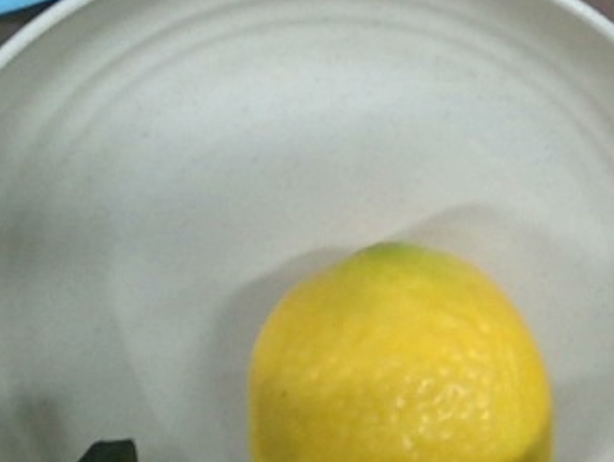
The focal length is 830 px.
Input: What's the distance to the spot at pixel (479, 157) from the camera position? In centimeters, please. Roughly is fine. Tell me briefly.
Output: About 18 cm.
Input: Estimate how far from the lens the spot at pixel (522, 175) is. In centimeters, please. Roughly is fine. Tell me briefly.
Output: About 18 cm from the camera.
Input: What's the length of the vector from the spot at pixel (269, 119) to the spot at pixel (522, 175)? In centimeters, please. Roughly is fine. Tell me briefly.
Output: 6 cm
Input: Could you estimate how far the spot at pixel (535, 456) is from the camera? In centimeters, please. Roughly is fine. Tell me briefly.
Output: Around 18 cm.
Input: Tell me how far into the scene the spot at pixel (269, 119) sits, measured from the camera. In centimeters, please. Roughly is fine. Answer in a sentence.
Output: It's about 18 cm away.
Input: From this vantage point, how far off is the spot at pixel (496, 110)? In centimeters, please. Roughly is fine. Tell me briefly.
Output: Estimated at 17 cm.
Input: Checking: how far is the spot at pixel (488, 48) from my camera right now? In centimeters, please. Roughly is fine. Tell me briefly.
Output: About 17 cm.
